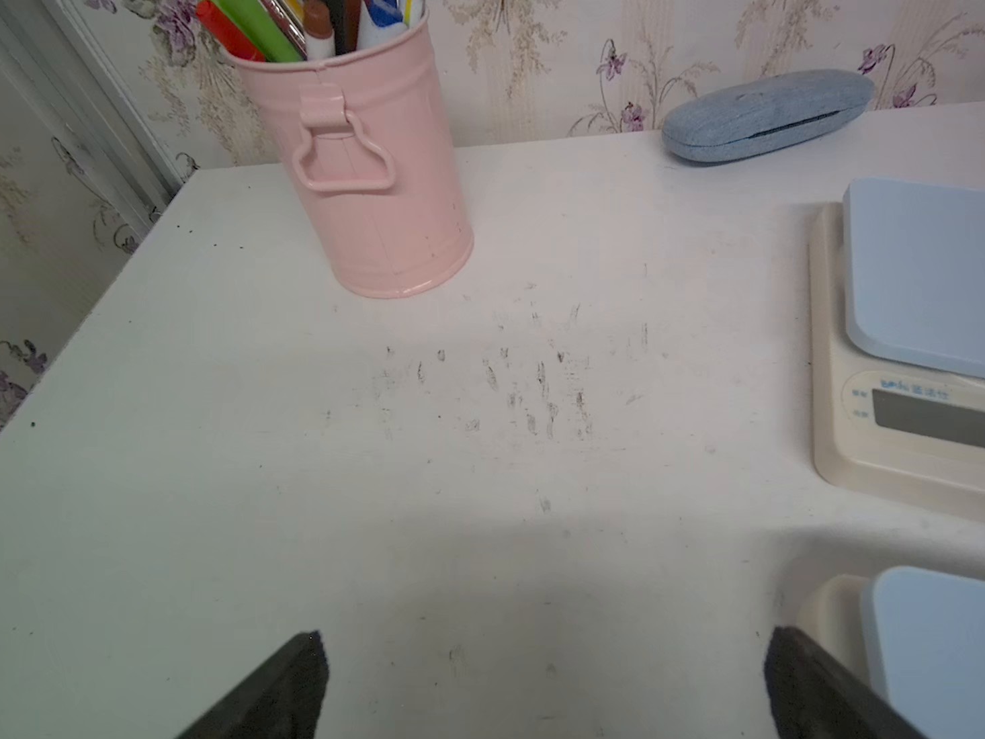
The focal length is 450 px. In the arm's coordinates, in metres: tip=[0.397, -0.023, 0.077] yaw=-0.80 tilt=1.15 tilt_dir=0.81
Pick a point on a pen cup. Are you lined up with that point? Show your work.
Pen cup: pixel (352, 113)
Where the gripper would land, going straight down: (566, 702)
Gap right in the picture ≈ -0.081 m
Gap up in the picture ≈ 0.189 m
Picture right, in the arm's axes = (cos(yaw), sin(yaw)) = (cos(-0.80), sin(-0.80)) = (0.697, -0.717)
Picture up, in the arm's axes = (-sin(yaw), cos(yaw)) = (0.717, 0.697)
Move = gap right × picture right + gap up × picture up = -0.081 × (0.697, -0.717) + 0.189 × (0.717, 0.697) = (0.079, 0.190) m
New position = tip + move = (0.397, -0.023) + (0.079, 0.190) = (0.476, 0.167) m
Length of the move = √(0.079² + 0.190²) = 0.206 m
Lined up (within 0.02 m)? 0.206 ≥ 0.02, so no
